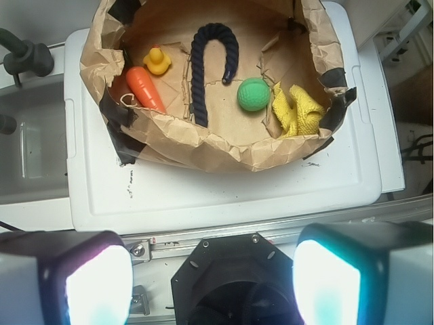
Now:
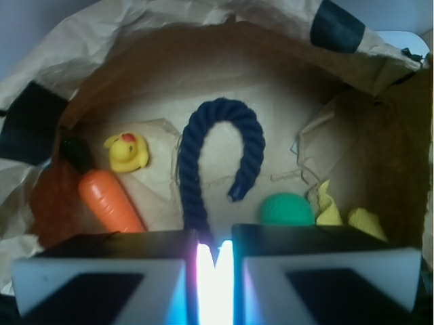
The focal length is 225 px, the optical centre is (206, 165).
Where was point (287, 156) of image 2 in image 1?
[255, 69]
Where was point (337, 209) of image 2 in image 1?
[283, 96]
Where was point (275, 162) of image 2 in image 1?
[244, 71]
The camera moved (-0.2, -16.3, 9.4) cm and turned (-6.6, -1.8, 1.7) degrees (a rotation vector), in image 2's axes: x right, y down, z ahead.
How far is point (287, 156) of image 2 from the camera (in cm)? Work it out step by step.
Same point in image 1: (255, 69)
Lens distortion: small
With the camera's turn undone = (255, 69) rotated by (6.6, 1.8, -1.7) degrees = (262, 34)
Parallax in y = 34 - 156 = -122 px
Pixels from centre = 34 - 165 = -131 px
Depth = (focal length * move down - pixels from centre * move ahead) / parallax = (225 * (-16.3) - (-131) * 9.4) / (-122) = (-3667.5 - (-1231.4)) / (-122) = -2436.1 / (-122) = 20.0 cm
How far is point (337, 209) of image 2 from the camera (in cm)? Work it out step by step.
Same point in image 1: (283, 96)
Lens distortion: small
With the camera's turn undone = (283, 96) rotated by (6.6, 1.8, -1.7) degrees = (292, 63)
Parallax in y = 63 - 209 = -146 px
Pixels from centre = 63 - 165 = -102 px
Depth = (focal length * move down - pixels from centre * move ahead) / parallax = (225 * (-16.3) - (-102) * 9.4) / (-146) = (-3667.5 - (-958.8)) / (-146) = -2708.7 / (-146) = 18.6 cm
